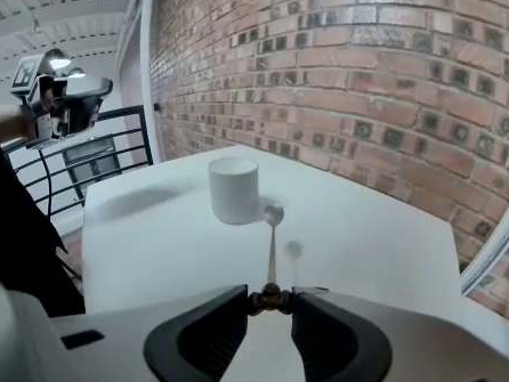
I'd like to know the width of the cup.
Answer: Roughly 7.7 cm
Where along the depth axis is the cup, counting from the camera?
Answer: Roughly 24.5 cm
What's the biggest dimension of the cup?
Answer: Roughly 12.2 cm
